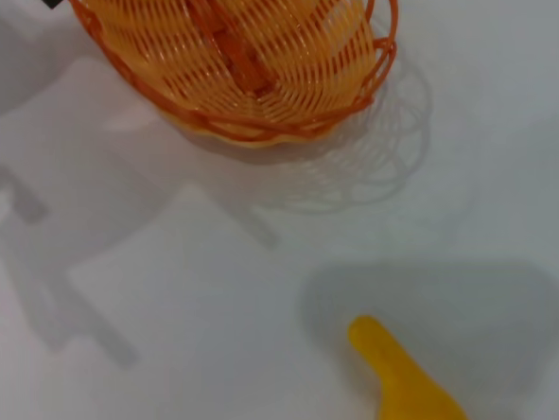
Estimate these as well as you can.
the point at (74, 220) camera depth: 9.5 inches
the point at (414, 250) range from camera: 9.4 inches
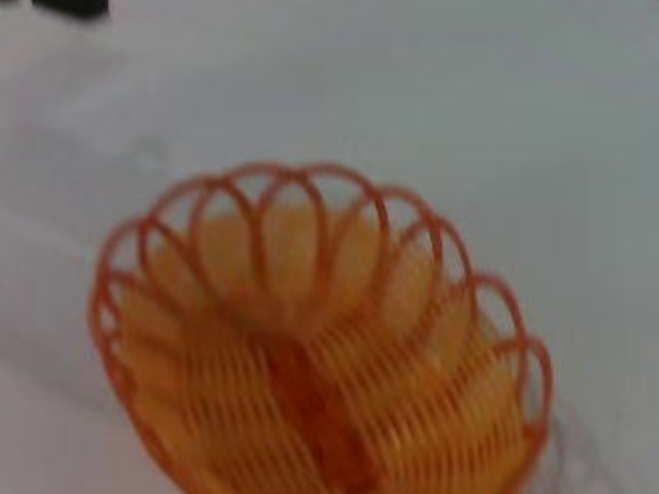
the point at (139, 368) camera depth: 15.1 inches
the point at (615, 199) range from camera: 19.4 inches
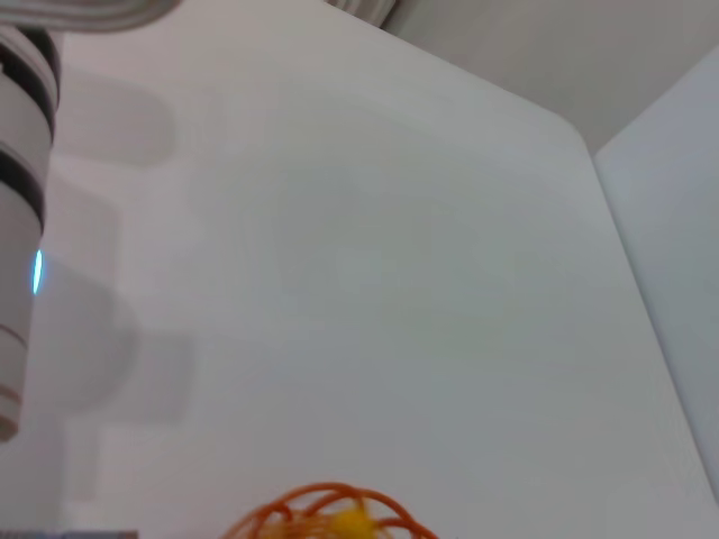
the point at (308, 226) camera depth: 15.1 inches
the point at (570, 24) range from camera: 37.9 inches
